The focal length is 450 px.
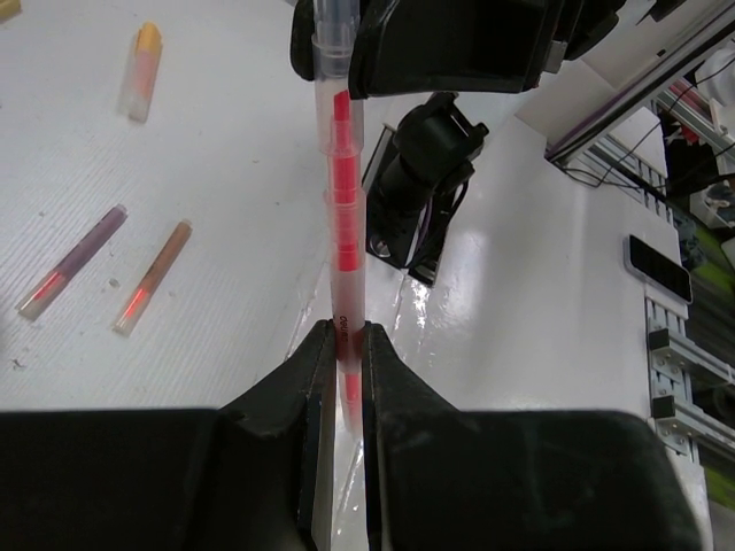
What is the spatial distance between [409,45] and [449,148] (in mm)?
356

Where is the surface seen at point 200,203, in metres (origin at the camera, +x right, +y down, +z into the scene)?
(-0.167, -0.077, 0.440)

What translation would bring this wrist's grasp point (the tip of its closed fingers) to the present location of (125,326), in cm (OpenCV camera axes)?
(-19.6, 2.0, 21.7)

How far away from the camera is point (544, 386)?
54.8 centimetres

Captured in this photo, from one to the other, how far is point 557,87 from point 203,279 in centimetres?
59.9

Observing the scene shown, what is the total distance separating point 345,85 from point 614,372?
2.141 feet

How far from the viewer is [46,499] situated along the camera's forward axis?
0.101 feet

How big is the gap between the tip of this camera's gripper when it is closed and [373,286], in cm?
34.3

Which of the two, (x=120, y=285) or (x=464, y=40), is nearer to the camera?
(x=464, y=40)

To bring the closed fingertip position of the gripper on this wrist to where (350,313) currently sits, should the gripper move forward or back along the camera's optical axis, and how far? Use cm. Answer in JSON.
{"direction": "back", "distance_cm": 2.3}

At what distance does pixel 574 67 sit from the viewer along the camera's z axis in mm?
654

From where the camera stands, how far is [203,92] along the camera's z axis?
0.493 m

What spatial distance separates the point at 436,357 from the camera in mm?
494

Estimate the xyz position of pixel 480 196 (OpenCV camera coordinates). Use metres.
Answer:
(0.155, -0.120, 0.632)

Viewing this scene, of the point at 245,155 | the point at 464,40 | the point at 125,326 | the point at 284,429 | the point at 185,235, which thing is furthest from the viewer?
the point at 245,155

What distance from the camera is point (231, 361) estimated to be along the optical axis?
1.294ft

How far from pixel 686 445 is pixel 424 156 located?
55.3 cm

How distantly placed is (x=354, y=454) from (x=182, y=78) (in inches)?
21.37

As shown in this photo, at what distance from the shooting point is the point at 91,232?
1.253 ft

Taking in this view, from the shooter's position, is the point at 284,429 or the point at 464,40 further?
the point at 464,40

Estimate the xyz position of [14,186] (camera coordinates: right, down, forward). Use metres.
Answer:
(-0.297, -0.080, 0.370)

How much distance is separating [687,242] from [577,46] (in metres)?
0.871

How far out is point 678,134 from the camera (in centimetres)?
126.9

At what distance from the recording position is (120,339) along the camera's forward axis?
0.362 m

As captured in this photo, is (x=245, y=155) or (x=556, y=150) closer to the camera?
(x=245, y=155)

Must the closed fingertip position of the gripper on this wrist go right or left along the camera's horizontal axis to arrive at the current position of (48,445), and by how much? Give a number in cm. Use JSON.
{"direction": "left", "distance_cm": 1.8}

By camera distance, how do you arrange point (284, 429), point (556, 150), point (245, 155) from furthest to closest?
1. point (556, 150)
2. point (245, 155)
3. point (284, 429)
